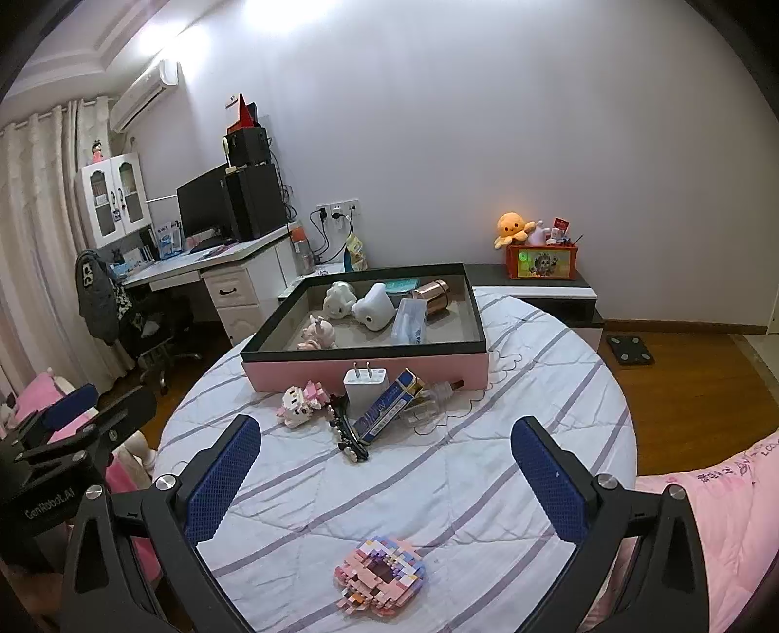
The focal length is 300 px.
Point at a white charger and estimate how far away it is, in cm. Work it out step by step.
Pixel: (366, 383)
Edge pixels: (347, 373), (375, 400)
Span in the image = √((375 - 347)² + (400 - 373)²) = 39 px
True span ≈ 3.7 cm
Depth = focal length · true span / span in the image = 300 · 3.7 / 39 = 28.5 cm
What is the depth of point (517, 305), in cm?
42.8
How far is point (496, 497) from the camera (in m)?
0.19
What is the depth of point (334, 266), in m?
1.62
